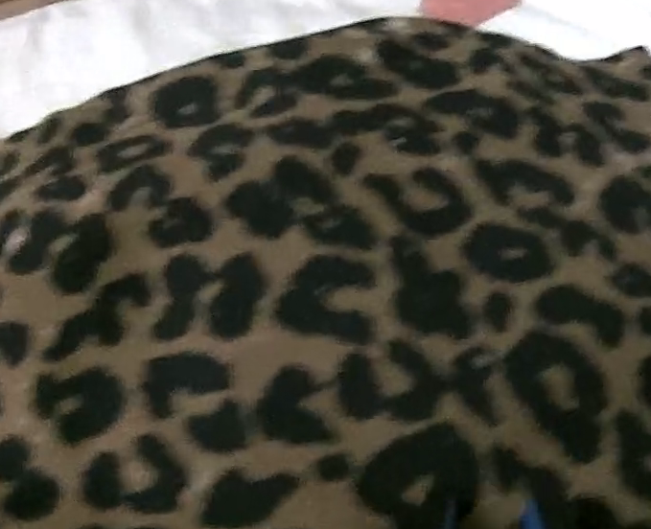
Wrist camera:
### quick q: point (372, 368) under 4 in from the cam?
no

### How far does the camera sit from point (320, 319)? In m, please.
approx. 0.178 m

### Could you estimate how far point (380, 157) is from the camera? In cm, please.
approx. 20.2 cm

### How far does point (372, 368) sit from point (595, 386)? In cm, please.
approx. 5.8 cm

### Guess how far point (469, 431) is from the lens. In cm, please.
approx. 16.2 cm

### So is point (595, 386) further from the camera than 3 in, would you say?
yes

